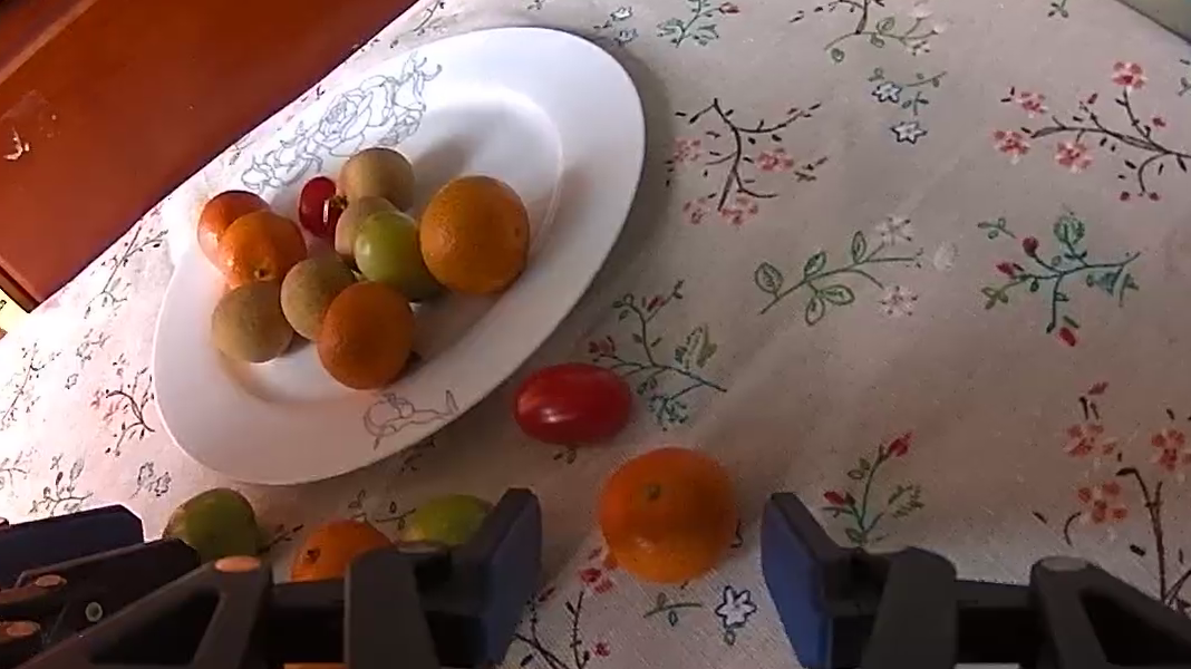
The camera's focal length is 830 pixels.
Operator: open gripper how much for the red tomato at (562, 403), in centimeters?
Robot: 2.0 cm
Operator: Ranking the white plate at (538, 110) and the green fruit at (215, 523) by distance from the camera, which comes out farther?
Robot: the white plate
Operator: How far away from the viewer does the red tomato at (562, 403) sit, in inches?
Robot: 7.9 in
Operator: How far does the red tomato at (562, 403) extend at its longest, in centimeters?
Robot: 3.0 cm
